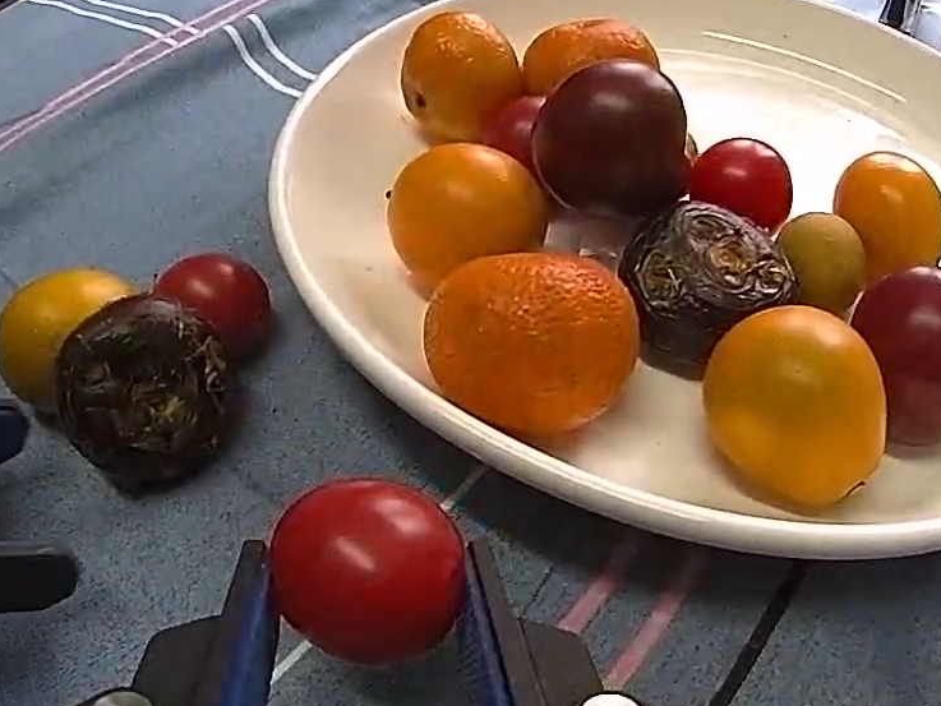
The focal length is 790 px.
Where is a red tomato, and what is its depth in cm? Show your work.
Position in the image: (369, 564)
Edge pixels: (270, 571), (465, 571)
Span in the image = 465 - 270 = 195 px
Real span ≈ 2.9 cm
Depth = focal length * real span / span in the image = 790 * 2.9 / 195 = 11.7 cm
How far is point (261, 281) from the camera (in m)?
0.202
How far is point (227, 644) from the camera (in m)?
0.093
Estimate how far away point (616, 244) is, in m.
0.193
